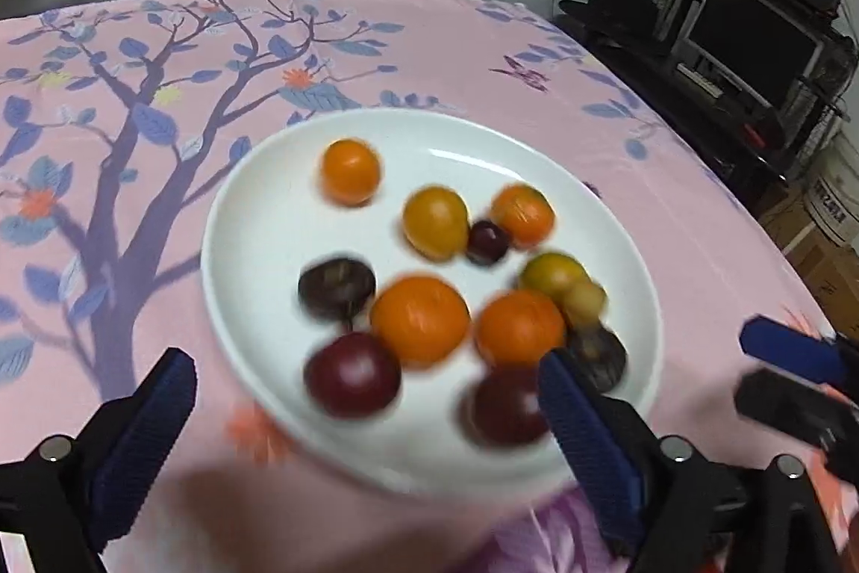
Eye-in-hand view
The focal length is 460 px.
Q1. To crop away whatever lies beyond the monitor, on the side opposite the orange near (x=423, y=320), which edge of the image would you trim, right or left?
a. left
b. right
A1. b

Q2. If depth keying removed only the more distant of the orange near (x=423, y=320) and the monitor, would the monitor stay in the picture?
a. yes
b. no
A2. b

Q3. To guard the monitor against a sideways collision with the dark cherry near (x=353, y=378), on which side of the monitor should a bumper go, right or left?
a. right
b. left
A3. b

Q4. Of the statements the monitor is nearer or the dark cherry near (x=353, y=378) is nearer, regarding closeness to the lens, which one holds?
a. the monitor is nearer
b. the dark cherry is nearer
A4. b

